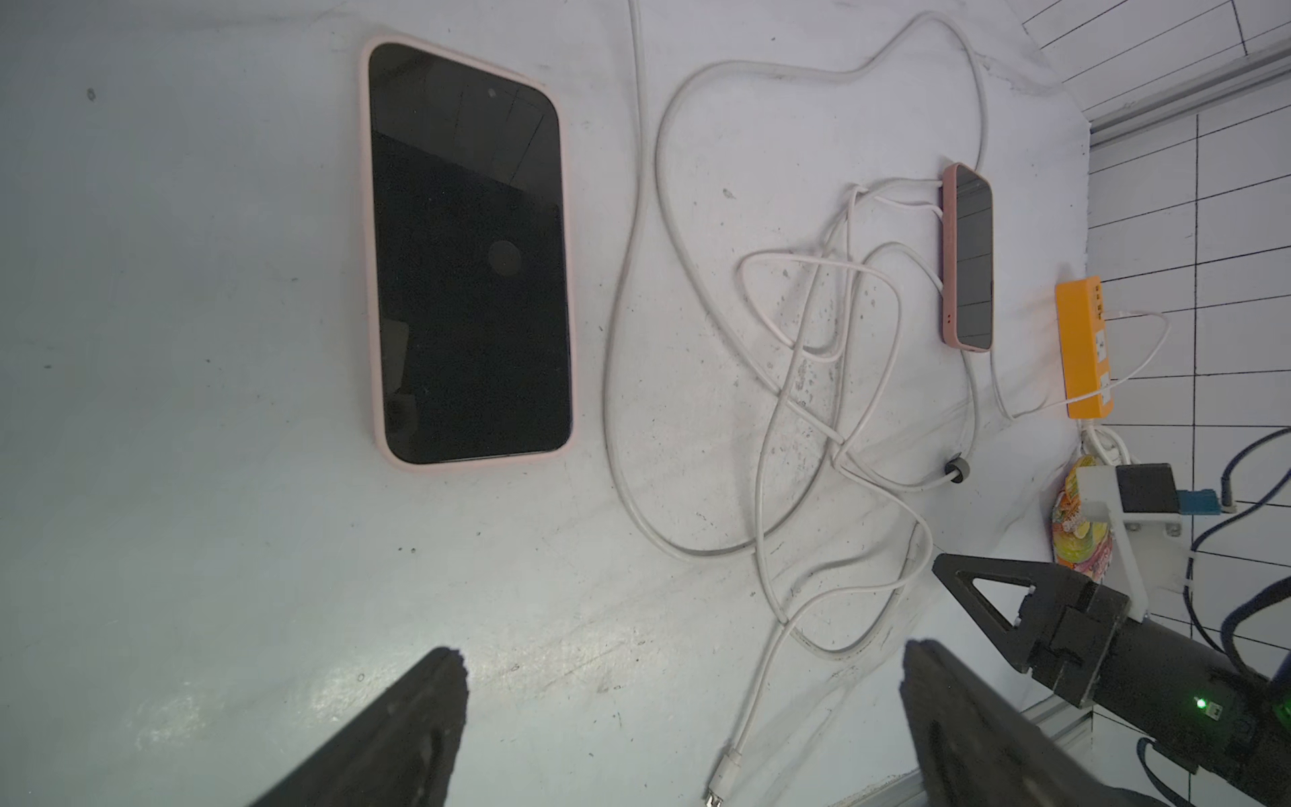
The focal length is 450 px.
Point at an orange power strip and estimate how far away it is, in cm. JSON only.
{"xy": [1082, 329], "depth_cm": 53.1}
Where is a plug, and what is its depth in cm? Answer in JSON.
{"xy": [728, 769], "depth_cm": 26.1}
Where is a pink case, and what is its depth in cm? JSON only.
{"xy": [387, 37], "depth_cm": 16.8}
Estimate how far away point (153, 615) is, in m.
0.134
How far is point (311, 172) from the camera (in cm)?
15.6
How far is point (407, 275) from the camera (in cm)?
16.8
